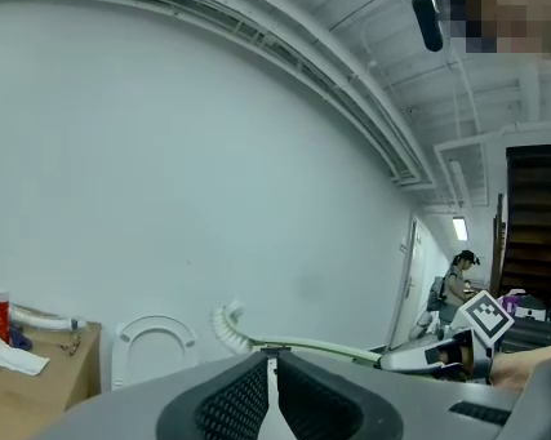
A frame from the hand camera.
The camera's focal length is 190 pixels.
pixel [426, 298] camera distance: 3.15 meters
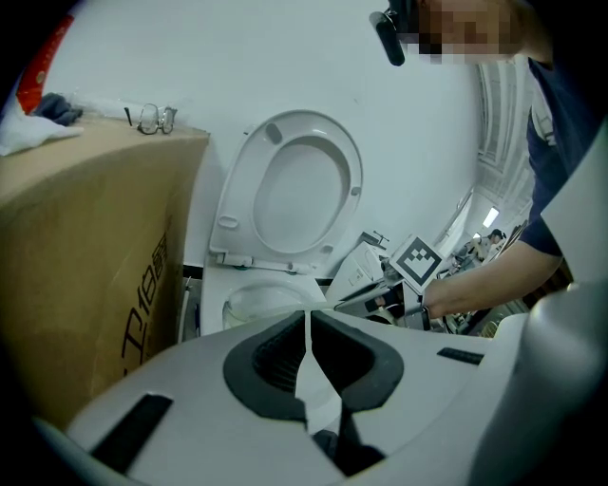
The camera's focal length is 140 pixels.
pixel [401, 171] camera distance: 0.73 meters
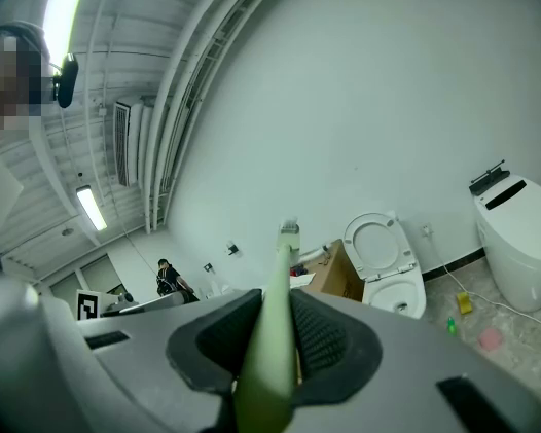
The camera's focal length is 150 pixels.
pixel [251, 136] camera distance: 1.24 meters
